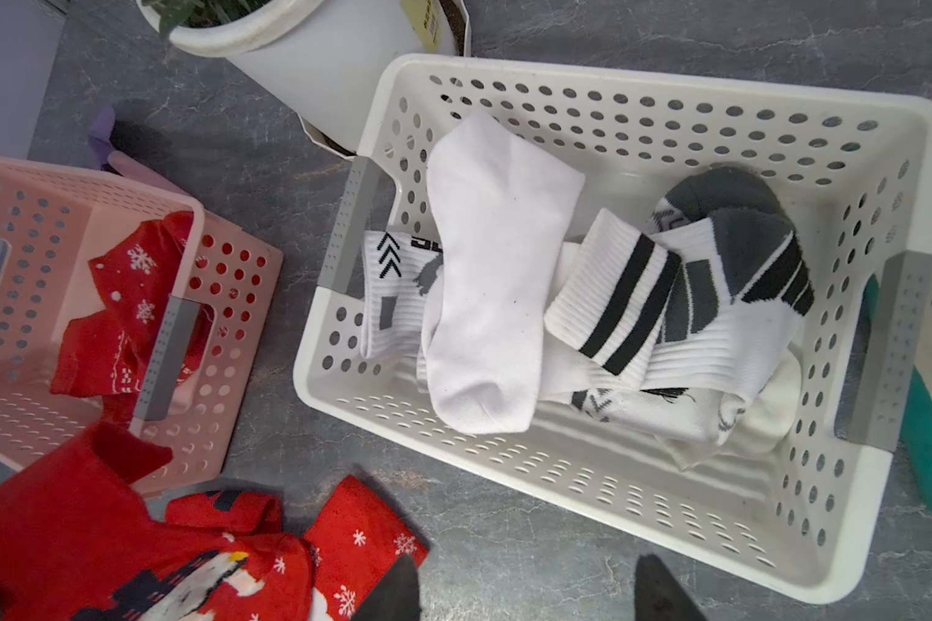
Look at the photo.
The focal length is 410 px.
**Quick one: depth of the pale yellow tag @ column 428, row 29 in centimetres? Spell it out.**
Twenty-eight centimetres.

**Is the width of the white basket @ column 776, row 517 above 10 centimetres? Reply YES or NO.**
YES.

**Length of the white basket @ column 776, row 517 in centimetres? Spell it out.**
Twenty-nine centimetres.

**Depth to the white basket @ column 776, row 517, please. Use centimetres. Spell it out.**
Twenty-two centimetres.

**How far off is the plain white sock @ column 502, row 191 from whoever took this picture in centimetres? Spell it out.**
Twenty-four centimetres.

